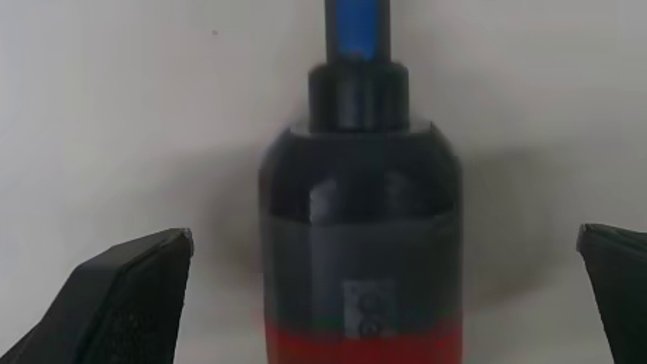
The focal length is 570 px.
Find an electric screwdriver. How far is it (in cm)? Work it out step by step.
Position in the image: (363, 266)
Endpoints: (262, 253), (461, 247)
Apparent size = √((461 - 262)² + (253 - 247)²) = 199 px
Real size ≈ 3.4 cm
Depth = focal length × real size / apparent size = 570 × 3.4 / 199 = 9.7 cm
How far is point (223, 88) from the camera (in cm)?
10.6
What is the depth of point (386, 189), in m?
0.09
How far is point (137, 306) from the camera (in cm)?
7.7
